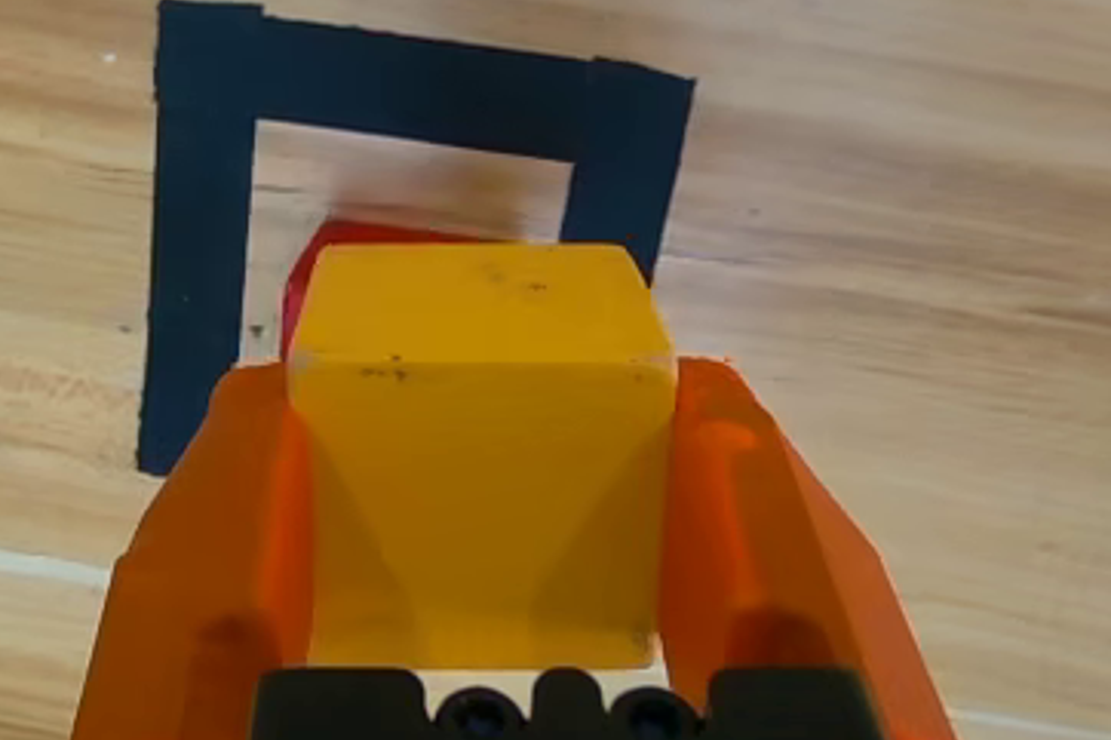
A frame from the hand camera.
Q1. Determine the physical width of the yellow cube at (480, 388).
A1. Roughly 4.0 centimetres.

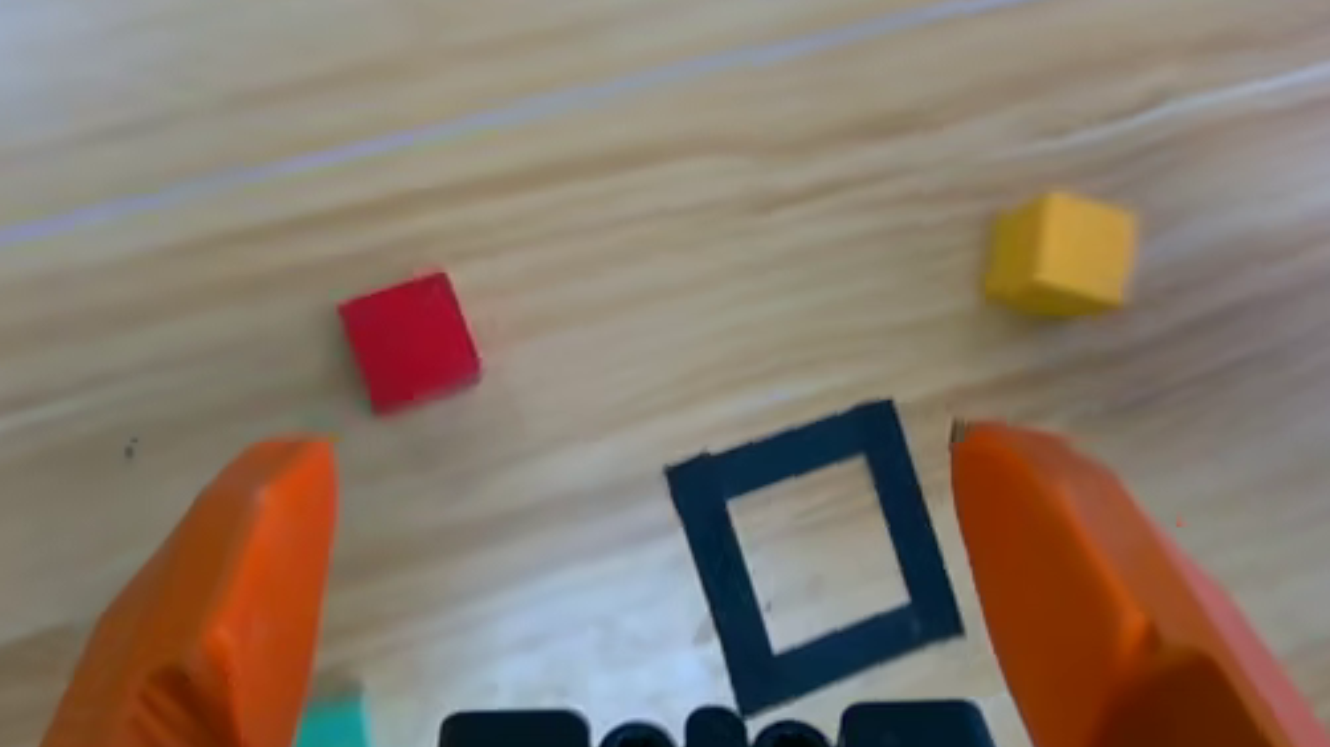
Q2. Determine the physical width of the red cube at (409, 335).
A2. Roughly 3.8 centimetres.

